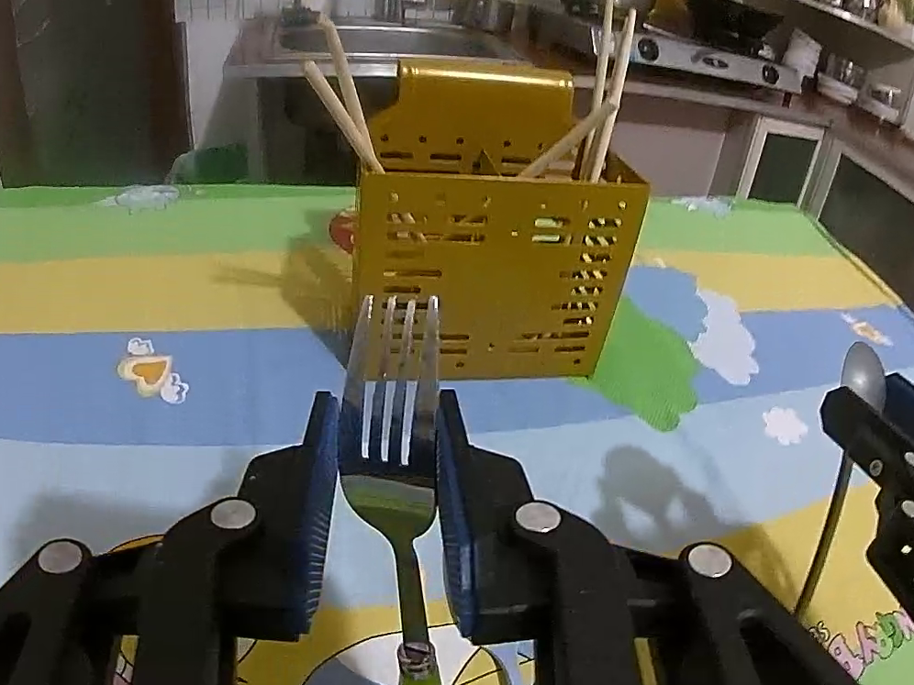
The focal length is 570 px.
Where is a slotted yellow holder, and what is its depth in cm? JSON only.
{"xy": [523, 263], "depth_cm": 29.0}
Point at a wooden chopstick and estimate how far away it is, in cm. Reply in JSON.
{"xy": [350, 131], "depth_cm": 24.4}
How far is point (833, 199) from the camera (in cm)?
119.9
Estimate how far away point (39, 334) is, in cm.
33.2
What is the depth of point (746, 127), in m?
1.16
